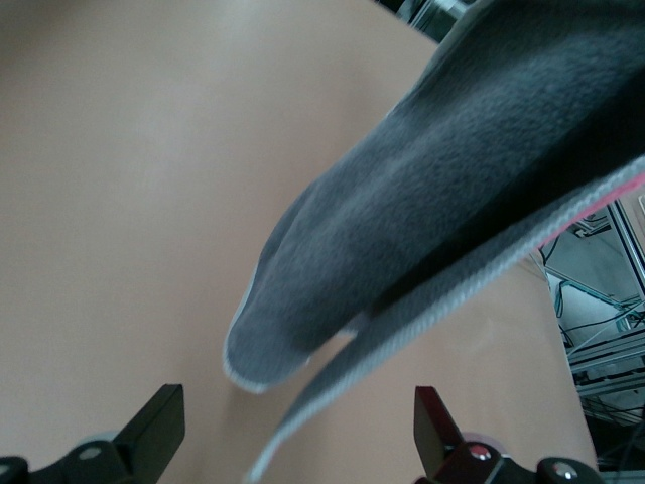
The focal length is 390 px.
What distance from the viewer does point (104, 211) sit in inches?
19.29

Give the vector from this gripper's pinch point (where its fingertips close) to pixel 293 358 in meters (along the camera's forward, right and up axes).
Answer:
(0.030, -0.006, 0.007)

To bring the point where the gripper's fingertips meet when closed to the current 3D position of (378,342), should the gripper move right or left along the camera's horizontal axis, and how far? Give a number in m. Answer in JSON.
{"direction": "right", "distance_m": 0.028}

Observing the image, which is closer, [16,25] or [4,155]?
[4,155]

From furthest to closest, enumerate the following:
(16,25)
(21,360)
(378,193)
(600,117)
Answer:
(16,25) → (21,360) → (378,193) → (600,117)

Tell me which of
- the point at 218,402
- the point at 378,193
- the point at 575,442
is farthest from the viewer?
the point at 575,442

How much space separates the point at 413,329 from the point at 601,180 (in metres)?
0.064

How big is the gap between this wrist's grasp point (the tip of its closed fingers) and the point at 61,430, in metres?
0.330

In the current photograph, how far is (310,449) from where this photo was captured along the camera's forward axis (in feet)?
1.527

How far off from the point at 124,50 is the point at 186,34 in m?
0.144

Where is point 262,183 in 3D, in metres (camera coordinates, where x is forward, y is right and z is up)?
(0.642, -0.104, 0.104)

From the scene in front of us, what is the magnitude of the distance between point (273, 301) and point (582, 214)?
0.130m

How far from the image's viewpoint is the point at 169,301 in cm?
47.3

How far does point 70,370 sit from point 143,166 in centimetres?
28.6

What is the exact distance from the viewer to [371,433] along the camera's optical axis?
1.684 feet

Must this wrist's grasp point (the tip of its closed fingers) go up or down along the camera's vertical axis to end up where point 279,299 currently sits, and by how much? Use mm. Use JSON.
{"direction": "up", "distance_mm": 37}

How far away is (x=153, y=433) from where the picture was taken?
4.87 inches

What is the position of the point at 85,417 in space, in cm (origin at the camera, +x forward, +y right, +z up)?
(37.7, -23.5, -16.7)

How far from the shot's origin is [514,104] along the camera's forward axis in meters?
0.119

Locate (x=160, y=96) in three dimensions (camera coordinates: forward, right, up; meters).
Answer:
(0.629, -0.267, 0.243)

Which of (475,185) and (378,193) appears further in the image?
(378,193)

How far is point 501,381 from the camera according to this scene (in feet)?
2.229

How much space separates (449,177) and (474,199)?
0.42 inches

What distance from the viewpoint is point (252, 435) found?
443 millimetres

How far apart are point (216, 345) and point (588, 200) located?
1.462ft

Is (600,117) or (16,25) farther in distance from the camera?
(16,25)

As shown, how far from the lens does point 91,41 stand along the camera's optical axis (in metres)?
0.616
